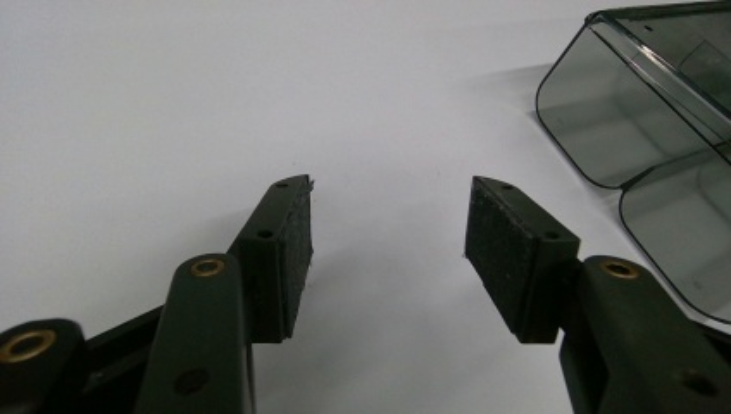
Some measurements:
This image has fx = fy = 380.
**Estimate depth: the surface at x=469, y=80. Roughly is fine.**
19 cm

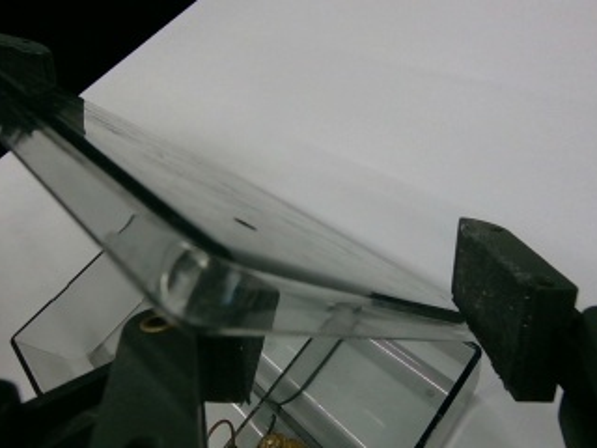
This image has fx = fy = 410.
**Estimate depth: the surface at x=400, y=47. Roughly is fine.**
31 cm

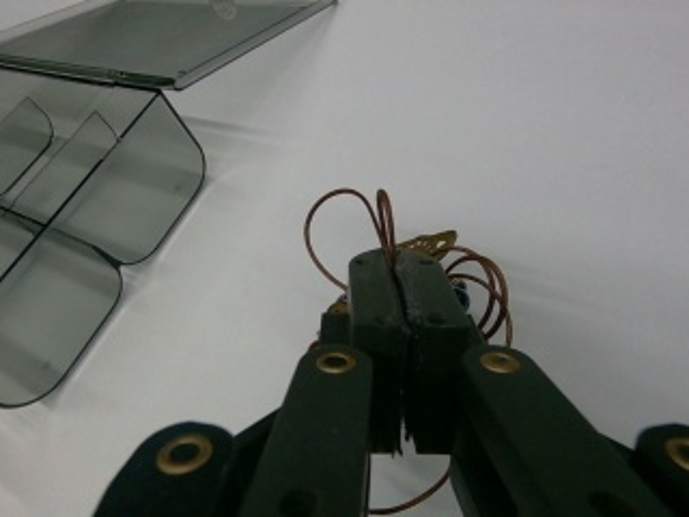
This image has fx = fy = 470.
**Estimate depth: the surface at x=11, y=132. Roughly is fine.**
28 cm

